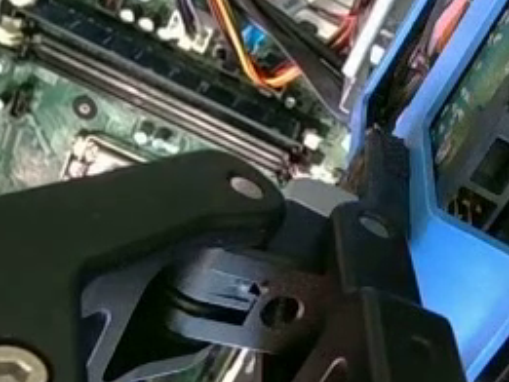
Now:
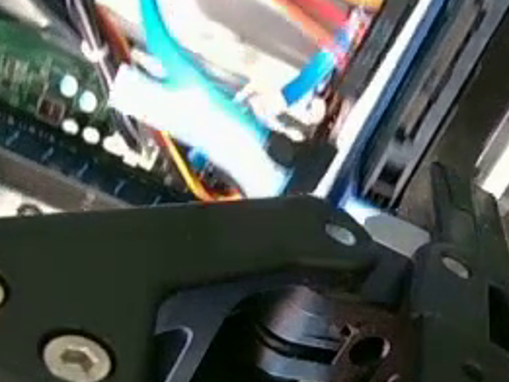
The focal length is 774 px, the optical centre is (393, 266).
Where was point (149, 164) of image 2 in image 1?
[202, 48]
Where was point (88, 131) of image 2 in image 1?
[143, 21]
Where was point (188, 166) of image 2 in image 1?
[242, 45]
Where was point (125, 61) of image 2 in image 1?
out of view
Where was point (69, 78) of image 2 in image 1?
out of view
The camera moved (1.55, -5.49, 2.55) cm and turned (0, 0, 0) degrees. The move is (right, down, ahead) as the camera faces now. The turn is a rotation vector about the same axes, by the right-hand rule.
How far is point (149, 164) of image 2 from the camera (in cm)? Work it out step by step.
Match in image 1: (202, 48)
Lens distortion: small
Without the rotation = (202, 48) rotated by (0, 0, 0) degrees = (202, 48)
Shift in y = 48 - 164 = -116 px
Pixels from centre = 48 - 266 = -218 px
Depth = (focal length · move down - pixels from centre · move ahead) / shift = (774 · (-5.49) - (-218) · 2.55) / (-116) = (-4249.26 - (-555.9)) / (-116) = -3693.36 / (-116) = 31.8 cm
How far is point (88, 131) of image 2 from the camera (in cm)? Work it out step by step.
Match in image 1: (143, 21)
Lens distortion: small
Without the rotation = (143, 21) rotated by (0, 0, 0) degrees = (143, 21)
Shift in y = 21 - 131 = -110 px
Pixels from centre = 21 - 266 = -245 px
Depth = (focal length · move down - pixels from centre · move ahead) / shift = (774 · (-5.49) - (-245) · 2.55) / (-110) = (-4249.26 - (-624.75)) / (-110) = -3624.51 / (-110) = 33.0 cm
